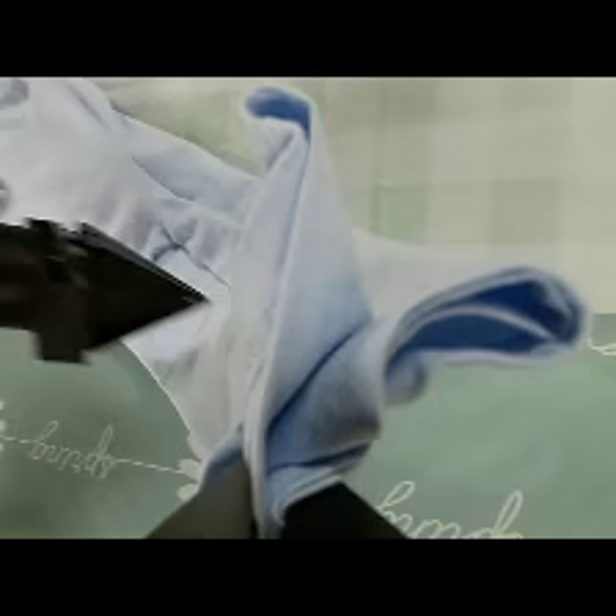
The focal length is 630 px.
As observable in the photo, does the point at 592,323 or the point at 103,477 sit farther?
the point at 103,477

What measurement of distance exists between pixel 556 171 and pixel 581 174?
0.044 feet

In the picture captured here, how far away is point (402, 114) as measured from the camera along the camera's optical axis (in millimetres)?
415

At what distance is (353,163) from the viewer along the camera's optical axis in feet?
1.41

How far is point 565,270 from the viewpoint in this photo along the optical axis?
0.36m

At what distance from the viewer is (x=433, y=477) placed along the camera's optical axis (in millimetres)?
395

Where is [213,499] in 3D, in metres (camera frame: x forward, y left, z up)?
(0.149, 0.013, -0.037)

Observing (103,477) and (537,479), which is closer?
(537,479)

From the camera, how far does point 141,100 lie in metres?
0.52

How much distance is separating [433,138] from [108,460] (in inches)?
13.68

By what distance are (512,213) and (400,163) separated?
80 millimetres

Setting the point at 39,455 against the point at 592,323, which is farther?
the point at 39,455

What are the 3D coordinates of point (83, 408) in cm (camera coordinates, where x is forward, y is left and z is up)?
(53.3, 15.5, -5.6)

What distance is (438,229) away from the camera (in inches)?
15.76

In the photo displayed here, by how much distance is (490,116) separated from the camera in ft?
1.28

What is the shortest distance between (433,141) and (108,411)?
32.2 cm

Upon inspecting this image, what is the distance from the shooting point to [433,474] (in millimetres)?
395

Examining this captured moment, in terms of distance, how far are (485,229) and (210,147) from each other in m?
0.22

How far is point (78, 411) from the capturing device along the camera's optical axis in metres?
0.54

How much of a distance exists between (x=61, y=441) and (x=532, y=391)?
1.244 ft

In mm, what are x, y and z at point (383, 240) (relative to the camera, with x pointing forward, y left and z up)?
(417, -77, 67)
